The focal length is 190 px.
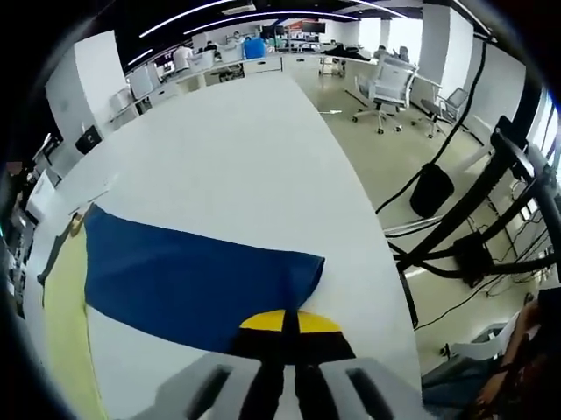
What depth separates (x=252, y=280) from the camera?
0.439ft

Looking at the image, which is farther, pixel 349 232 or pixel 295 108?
pixel 295 108

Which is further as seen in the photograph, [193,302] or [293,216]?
[293,216]

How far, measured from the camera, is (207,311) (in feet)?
0.409

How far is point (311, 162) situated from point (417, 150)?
1.887 m

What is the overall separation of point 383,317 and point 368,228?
8.2 cm

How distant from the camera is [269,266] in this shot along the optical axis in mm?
141

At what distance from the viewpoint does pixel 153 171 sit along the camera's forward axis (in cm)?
24.2

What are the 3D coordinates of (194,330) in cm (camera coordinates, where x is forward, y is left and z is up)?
(11.5, 7.4, -8.4)

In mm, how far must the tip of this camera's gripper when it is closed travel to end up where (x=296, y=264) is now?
27

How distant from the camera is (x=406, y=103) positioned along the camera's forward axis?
1.329 metres

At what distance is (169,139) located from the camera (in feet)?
1.002

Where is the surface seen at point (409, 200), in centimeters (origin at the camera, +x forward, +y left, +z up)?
(107.8, -84.7, 16.7)

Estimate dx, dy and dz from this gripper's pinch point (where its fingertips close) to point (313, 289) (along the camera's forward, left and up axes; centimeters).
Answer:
(0.1, -0.7, 0.8)

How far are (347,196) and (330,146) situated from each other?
95 mm

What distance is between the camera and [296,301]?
11.7 centimetres

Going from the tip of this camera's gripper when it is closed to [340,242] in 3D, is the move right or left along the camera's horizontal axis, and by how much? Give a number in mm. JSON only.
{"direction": "right", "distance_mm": 35}

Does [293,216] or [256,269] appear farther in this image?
[293,216]

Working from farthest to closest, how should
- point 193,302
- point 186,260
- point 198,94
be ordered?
point 198,94, point 186,260, point 193,302

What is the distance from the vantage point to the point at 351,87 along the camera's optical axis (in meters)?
2.248

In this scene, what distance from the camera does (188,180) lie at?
21.7 centimetres

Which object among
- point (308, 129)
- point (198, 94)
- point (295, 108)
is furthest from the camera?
point (198, 94)

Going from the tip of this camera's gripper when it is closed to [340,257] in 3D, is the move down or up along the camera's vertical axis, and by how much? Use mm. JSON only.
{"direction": "up", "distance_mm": 28}

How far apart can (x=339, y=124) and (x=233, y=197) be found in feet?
6.253

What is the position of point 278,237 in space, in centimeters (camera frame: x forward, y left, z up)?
(16.3, 0.9, -1.1)

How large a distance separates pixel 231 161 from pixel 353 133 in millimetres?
1726

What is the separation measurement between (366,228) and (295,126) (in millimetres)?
210
